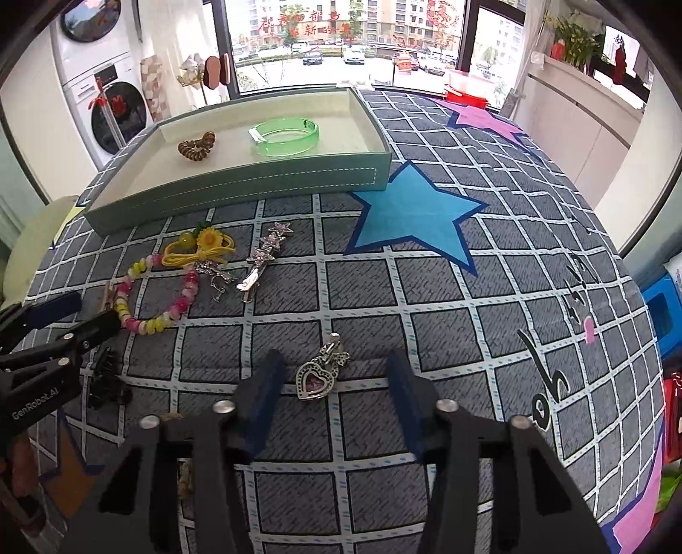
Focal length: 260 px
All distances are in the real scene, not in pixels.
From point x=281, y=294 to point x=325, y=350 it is 4 cm.
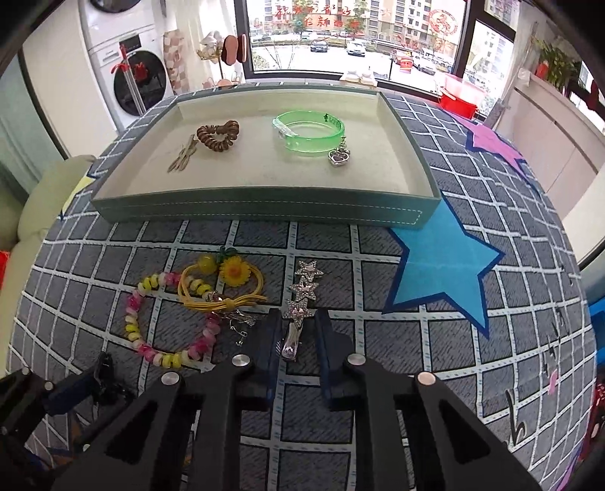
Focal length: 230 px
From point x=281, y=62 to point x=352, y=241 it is 205 cm.
